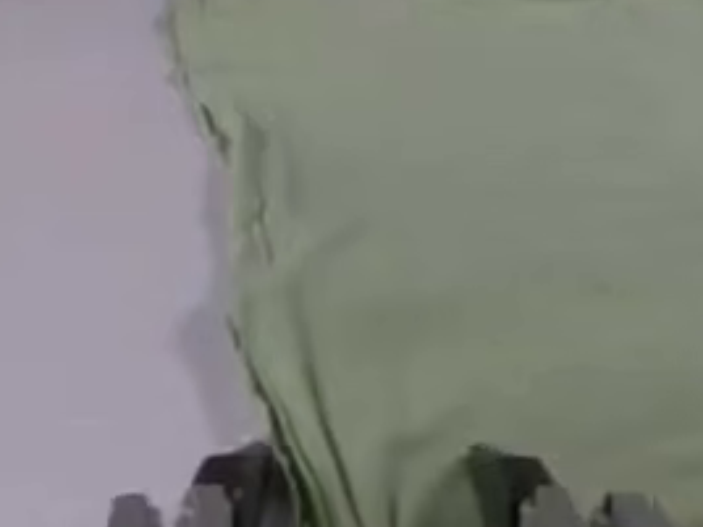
[request] As seen in the photo, which lies farther from the camera: the hem seen at 344,444 or the spot at pixel 85,365?
[reply] The spot at pixel 85,365.
[request] how about the spot at pixel 371,336, is it farther than 0.2 m from the camera
[reply] Yes.
[request] Does the spot at pixel 119,334 lie farther from the camera than the spot at pixel 221,182?
[reply] No.
[request] depth from camera for the spot at pixel 546,431
[reply] 0.261 m.
[request] Is it the spot at pixel 352,48 or the spot at pixel 622,329 that's closer to the camera?
[reply] The spot at pixel 622,329.
[request] What's the length of the vector from the hem seen at 344,444 to the spot at pixel 352,48?
[reply] 0.307 m.
